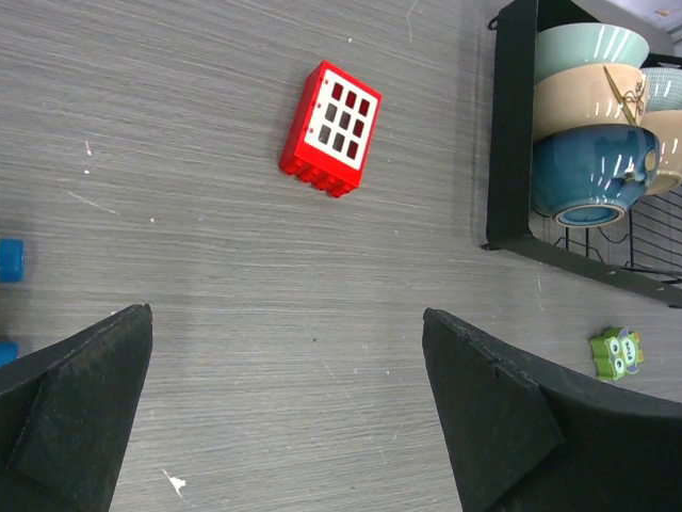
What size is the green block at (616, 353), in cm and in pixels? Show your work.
True size ~ 6.0 cm
Edge pixels: (610, 326), (622, 377)
Size in the image = sqrt((622 - 610)**2 + (377 - 326)**2) = 52 px
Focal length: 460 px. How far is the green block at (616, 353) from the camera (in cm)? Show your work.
Distance from the camera = focal length * true size / size in the image = 460 * 6.0 / 52 = 53.1 cm
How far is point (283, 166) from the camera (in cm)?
38.6
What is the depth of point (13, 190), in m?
0.303
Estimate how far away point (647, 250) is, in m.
0.629
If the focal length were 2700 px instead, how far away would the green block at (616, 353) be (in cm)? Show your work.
Distance from the camera = focal length * true size / size in the image = 2700 * 6.0 / 52 = 311.5 cm
